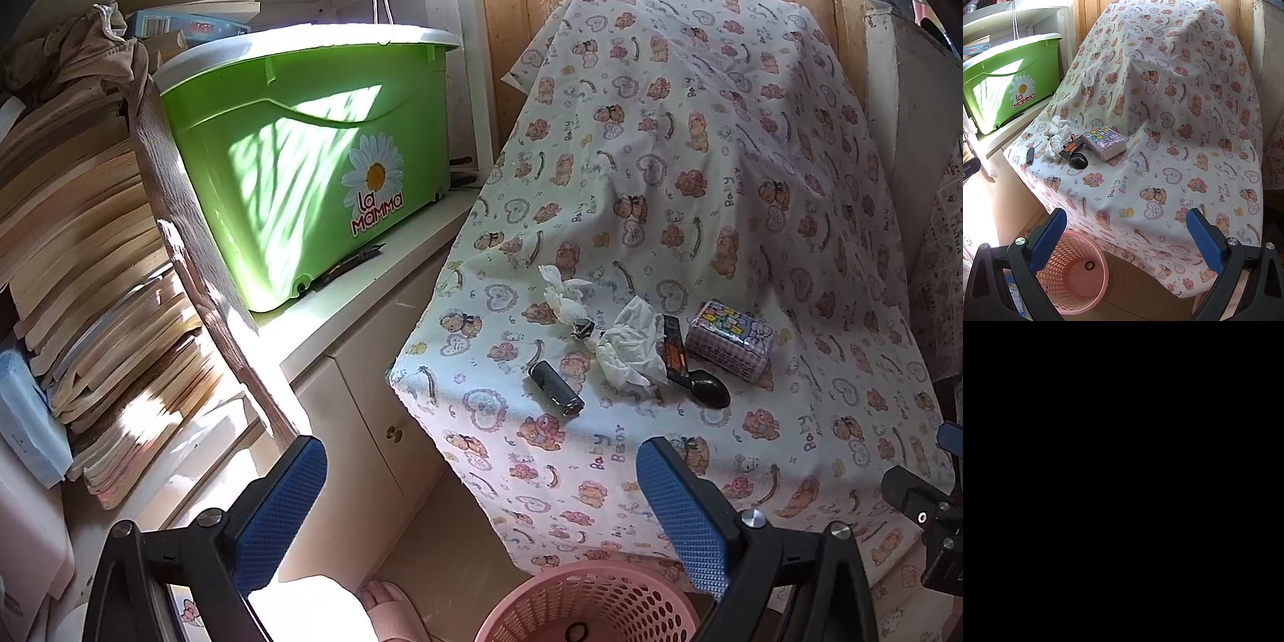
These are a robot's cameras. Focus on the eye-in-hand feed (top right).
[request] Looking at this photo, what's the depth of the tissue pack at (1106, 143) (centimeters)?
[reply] 25.5 centimeters or so.
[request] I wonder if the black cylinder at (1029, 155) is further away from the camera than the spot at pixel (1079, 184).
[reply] yes
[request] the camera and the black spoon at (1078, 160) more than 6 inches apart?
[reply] yes
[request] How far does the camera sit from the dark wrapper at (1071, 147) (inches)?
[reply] Depth: 11.0 inches.
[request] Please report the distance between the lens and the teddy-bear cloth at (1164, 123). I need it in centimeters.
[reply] About 29.9 centimeters from the camera.
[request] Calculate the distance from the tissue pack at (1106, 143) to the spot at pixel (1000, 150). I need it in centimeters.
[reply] Approximately 39.0 centimeters.
